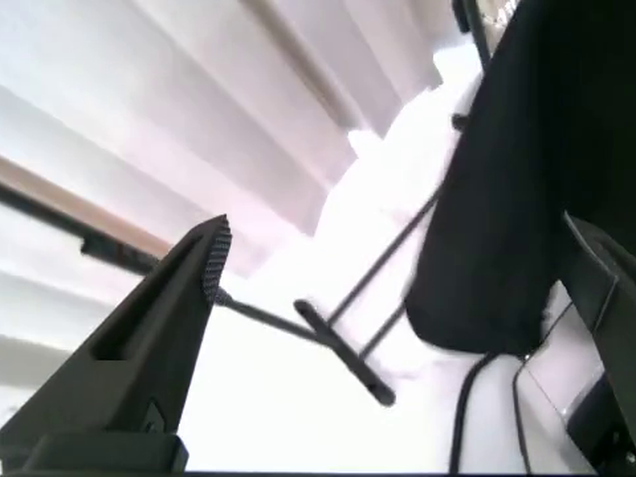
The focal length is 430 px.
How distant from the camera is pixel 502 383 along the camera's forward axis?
3.095ft

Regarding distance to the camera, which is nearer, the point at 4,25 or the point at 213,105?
the point at 4,25

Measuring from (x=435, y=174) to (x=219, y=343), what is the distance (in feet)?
2.74

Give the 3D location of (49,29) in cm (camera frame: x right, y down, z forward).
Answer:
(-47.3, -37.1, 80.6)

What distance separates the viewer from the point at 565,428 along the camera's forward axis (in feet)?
2.15

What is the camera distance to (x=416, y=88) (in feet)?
4.51

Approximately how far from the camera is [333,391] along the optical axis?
1145 millimetres

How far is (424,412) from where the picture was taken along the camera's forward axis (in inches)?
39.87

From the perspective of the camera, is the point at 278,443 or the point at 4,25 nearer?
the point at 4,25

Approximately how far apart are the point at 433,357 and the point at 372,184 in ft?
1.84

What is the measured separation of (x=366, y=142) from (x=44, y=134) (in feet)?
2.85

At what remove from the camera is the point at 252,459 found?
1169mm

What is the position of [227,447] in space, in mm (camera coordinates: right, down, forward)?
(-248, 579, 1214)

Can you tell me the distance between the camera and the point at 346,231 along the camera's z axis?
133.3 centimetres

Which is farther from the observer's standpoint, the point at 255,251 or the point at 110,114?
the point at 255,251

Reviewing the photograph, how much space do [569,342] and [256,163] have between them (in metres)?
0.86

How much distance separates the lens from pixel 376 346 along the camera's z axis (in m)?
1.14

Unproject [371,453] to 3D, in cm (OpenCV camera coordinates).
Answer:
(13.2, 52.3, 103.3)

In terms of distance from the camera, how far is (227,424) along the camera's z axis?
4.079 feet

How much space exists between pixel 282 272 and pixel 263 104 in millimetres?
520

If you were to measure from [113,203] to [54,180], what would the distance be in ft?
0.43
